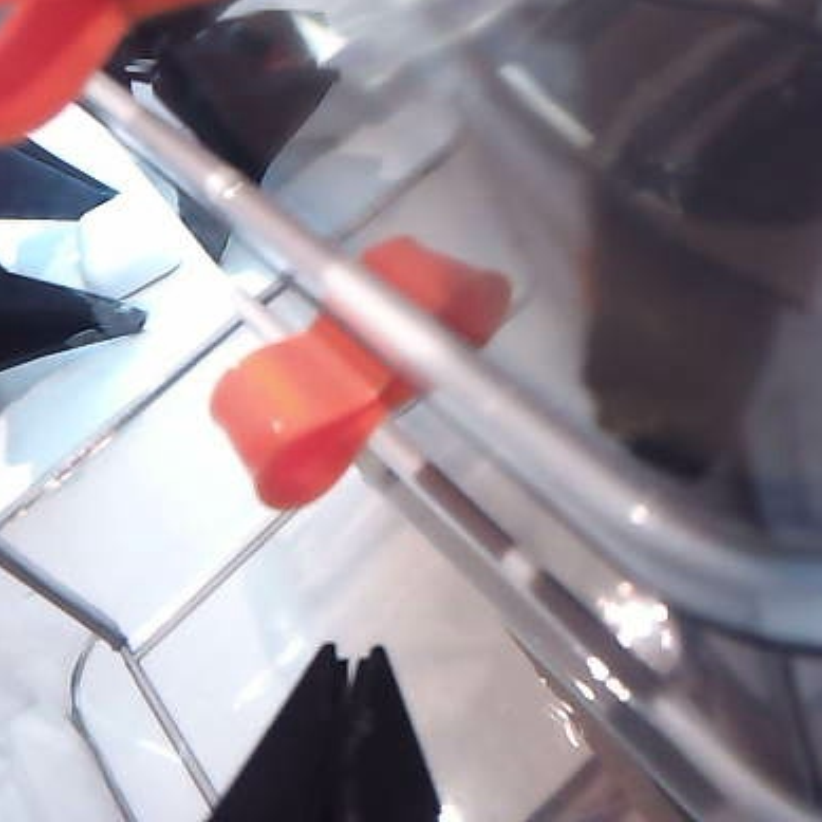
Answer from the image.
[request] How far laterally do the gripper fingers have to travel to be aligned with the open tray at 13,634 in centimetres?
[reply] Left by 6.5 cm.
[request] What's the remaining forward stroke to the open tray at 13,634 in centimetres?
[reply] ~4.7 cm.
